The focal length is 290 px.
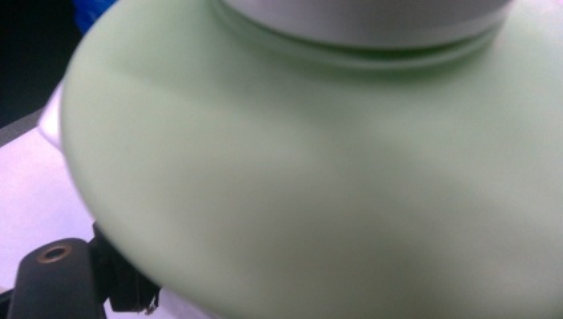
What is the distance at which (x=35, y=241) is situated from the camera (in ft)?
0.93

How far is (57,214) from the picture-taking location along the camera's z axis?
30.1 centimetres

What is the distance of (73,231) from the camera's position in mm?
291

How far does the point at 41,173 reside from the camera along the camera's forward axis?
332mm
